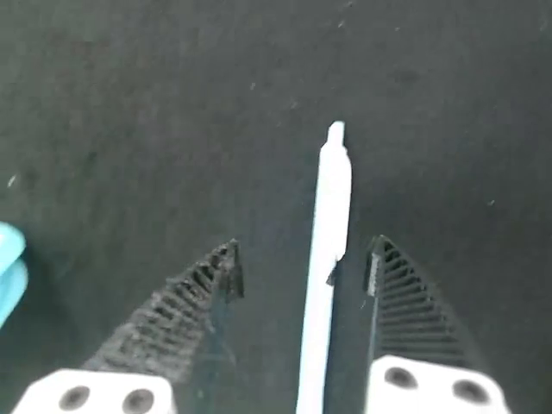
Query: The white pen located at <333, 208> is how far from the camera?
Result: Roughly 18.1 centimetres
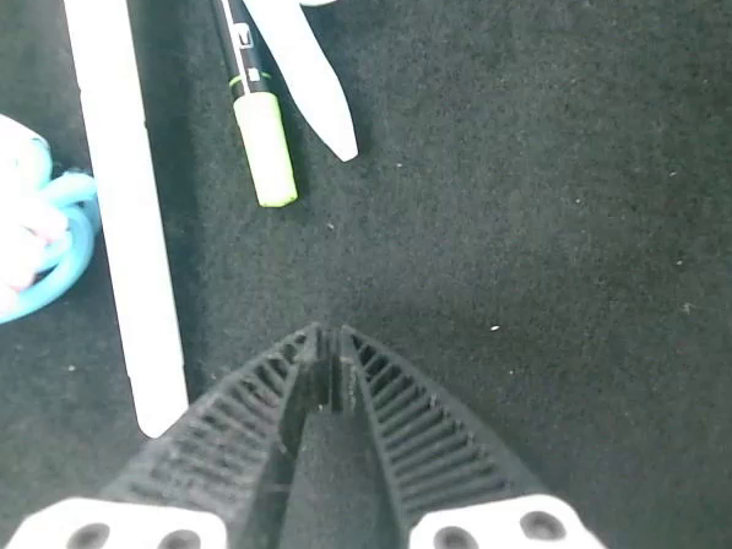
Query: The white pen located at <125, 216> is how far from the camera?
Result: Roughly 12.7 centimetres
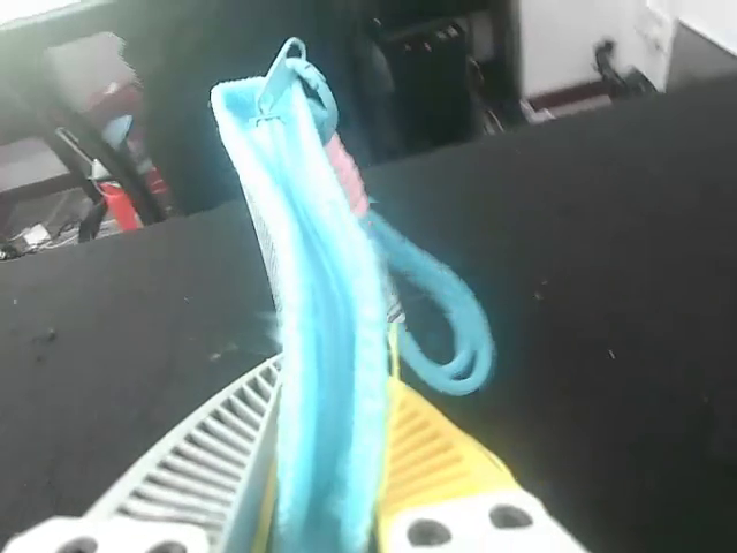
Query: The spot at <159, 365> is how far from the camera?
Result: Roughly 41.2 centimetres
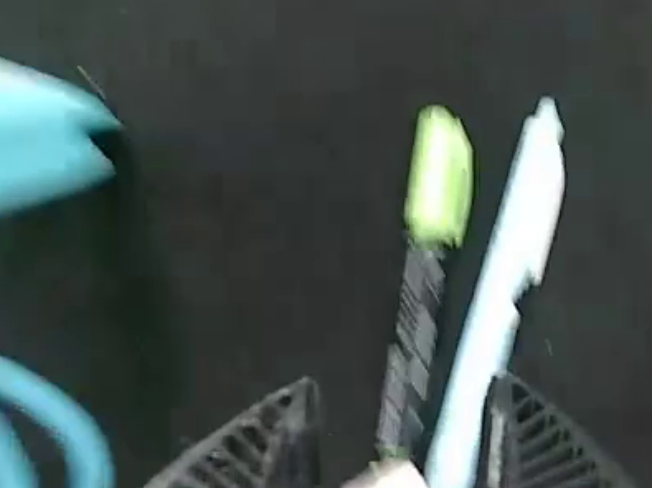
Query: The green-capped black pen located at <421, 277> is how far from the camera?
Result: Roughly 23.3 centimetres
